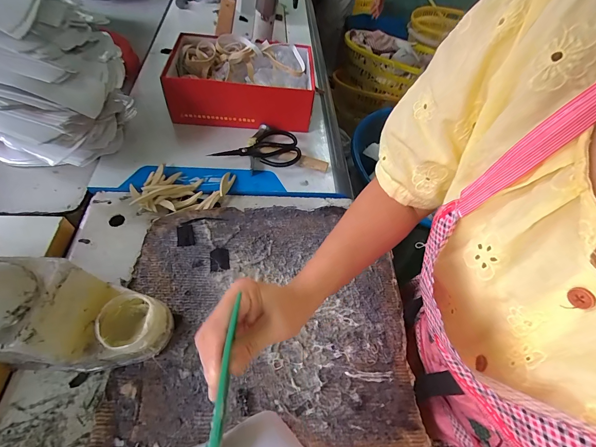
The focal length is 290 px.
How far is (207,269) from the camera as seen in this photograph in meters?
0.467

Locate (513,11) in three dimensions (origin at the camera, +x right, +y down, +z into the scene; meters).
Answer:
(0.135, -0.133, 0.183)

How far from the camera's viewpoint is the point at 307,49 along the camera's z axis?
2.463 ft

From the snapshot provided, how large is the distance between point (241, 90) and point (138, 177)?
0.892 feet

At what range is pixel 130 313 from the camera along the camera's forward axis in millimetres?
392

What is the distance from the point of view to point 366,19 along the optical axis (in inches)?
83.58

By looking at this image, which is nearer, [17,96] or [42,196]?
[17,96]

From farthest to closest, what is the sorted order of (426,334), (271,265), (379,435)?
(271,265)
(426,334)
(379,435)

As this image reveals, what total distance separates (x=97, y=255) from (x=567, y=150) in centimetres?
58.8

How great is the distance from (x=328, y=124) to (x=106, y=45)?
0.495m

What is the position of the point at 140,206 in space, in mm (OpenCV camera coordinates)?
(-288, -31, 535)

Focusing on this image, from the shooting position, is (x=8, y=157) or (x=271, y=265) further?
(x=8, y=157)

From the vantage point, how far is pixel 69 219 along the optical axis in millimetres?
535

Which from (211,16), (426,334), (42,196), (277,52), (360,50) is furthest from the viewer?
(360,50)

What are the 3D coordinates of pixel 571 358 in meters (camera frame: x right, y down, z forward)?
(0.156, 0.077, 0.168)

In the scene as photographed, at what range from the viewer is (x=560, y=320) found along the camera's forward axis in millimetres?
182

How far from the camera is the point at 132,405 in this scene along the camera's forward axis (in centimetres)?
35.6

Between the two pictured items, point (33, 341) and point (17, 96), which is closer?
point (33, 341)

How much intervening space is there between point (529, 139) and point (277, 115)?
57.0 centimetres

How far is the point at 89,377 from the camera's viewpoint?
39.0cm

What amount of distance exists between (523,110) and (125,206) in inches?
23.13

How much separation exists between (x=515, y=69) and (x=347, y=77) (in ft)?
4.850

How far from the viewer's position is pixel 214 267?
46.8 centimetres
